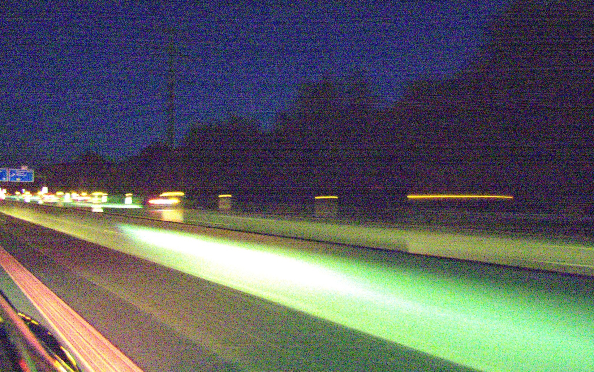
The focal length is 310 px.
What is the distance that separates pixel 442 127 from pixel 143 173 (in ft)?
199

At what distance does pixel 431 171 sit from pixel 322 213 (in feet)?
29.2

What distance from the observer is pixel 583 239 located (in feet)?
37.3

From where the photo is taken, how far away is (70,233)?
33.4 feet

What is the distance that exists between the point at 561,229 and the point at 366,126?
1939cm

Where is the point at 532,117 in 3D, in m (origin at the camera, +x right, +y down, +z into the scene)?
(16.17, -4.45, 20.81)

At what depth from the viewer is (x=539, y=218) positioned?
16015mm

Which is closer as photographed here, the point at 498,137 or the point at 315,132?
the point at 498,137

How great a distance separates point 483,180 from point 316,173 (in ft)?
47.2

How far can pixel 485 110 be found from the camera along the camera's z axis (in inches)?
888

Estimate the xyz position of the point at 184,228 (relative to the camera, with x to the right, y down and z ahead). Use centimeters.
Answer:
(-459, 178, 1311)

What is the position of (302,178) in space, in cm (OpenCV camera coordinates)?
(107, -64, 3246)

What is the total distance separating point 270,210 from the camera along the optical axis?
2919 centimetres

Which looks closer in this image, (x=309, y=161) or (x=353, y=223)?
(x=353, y=223)

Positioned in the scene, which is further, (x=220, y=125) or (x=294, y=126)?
(x=220, y=125)

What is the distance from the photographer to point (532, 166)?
1985 centimetres

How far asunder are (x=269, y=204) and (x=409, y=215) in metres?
13.8

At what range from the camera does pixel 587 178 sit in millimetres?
16544

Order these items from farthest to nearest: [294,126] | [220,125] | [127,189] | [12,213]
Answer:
1. [127,189]
2. [220,125]
3. [294,126]
4. [12,213]

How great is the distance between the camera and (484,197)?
20833mm

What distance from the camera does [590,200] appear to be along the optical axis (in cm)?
1626

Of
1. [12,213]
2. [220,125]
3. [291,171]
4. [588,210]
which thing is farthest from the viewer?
[220,125]

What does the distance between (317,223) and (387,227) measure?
375cm
